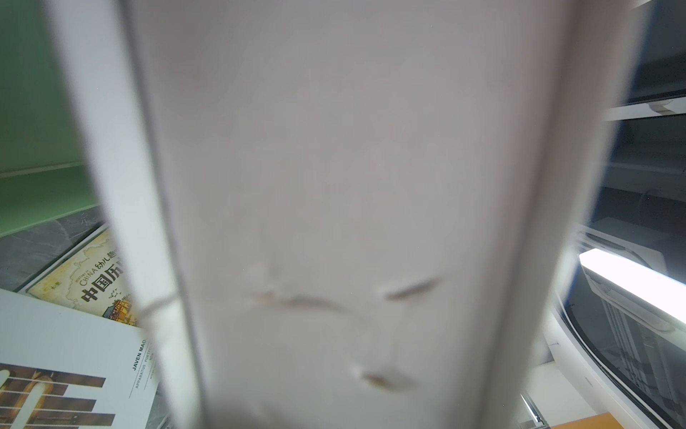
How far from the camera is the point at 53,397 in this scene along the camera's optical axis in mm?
297

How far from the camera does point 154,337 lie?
75mm

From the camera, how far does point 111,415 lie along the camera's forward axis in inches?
13.17

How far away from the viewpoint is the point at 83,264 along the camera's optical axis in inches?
15.97

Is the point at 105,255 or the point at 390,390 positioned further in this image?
the point at 105,255

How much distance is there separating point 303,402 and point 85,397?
0.45 m

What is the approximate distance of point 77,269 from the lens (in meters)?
0.40

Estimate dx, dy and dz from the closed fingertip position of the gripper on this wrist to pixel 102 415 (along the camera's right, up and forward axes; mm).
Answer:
(-318, -212, 232)

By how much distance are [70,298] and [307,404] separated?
510mm

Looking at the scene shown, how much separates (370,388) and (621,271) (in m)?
0.78

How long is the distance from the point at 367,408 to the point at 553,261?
0.07 meters

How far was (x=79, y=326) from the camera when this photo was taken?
0.35m

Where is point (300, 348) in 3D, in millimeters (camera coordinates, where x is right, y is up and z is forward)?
(-10, -38, 70)

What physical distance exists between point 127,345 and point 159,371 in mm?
445

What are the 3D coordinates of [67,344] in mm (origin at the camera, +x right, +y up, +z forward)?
(-369, -173, 330)

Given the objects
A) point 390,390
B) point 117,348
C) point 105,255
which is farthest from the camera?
point 105,255

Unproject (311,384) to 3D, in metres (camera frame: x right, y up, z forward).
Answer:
(-0.007, -0.049, 0.072)

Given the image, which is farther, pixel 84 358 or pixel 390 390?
pixel 84 358

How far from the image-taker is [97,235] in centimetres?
44.4

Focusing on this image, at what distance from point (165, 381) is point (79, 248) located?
0.52 m

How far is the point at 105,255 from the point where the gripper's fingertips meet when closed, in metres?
0.54

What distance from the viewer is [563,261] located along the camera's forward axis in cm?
6.0

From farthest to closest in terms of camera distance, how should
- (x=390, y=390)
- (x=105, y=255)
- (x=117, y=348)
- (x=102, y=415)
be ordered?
(x=105, y=255), (x=117, y=348), (x=102, y=415), (x=390, y=390)

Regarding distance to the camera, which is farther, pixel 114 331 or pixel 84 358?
pixel 114 331

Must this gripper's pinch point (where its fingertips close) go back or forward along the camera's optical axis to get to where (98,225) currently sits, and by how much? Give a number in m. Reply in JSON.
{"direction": "forward", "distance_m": 0.357}

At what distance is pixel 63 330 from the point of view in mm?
334
